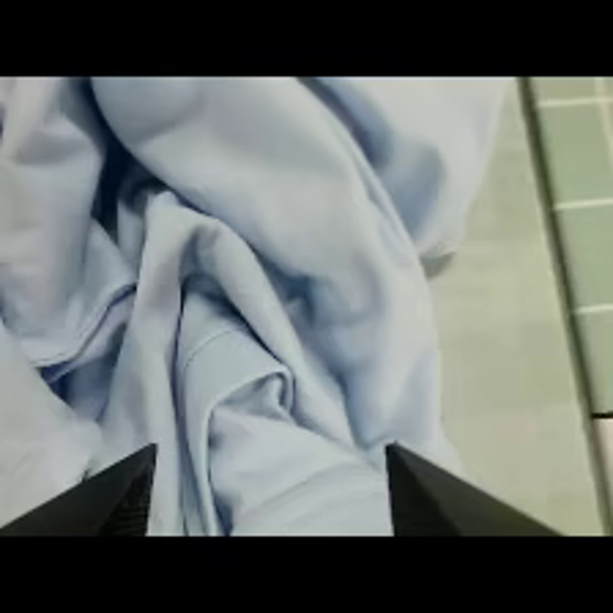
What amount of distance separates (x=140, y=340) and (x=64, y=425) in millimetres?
51

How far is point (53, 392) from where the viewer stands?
28.4cm

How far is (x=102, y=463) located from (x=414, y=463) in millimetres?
156

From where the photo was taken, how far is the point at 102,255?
0.291 meters

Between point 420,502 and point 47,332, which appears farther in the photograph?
point 47,332

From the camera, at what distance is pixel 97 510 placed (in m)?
0.144

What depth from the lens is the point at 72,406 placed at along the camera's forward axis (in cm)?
28.5

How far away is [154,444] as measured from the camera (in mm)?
204

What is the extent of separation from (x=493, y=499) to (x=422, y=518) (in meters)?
0.021

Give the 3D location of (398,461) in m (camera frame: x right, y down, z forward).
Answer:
(0.038, 0.035, 0.182)

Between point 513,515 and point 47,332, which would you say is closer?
point 513,515

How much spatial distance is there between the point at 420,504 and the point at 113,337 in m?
0.172

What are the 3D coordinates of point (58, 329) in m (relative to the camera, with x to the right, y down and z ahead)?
(-0.095, -0.005, 0.287)

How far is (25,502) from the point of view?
0.272 metres

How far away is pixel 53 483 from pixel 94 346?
2.47 inches

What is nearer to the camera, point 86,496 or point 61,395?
point 86,496

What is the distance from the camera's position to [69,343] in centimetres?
28.5

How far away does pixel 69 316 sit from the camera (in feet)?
0.952

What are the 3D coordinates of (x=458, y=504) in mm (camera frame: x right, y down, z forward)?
(45, 38, 147)

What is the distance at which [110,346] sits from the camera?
28.9 centimetres

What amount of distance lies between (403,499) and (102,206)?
201mm
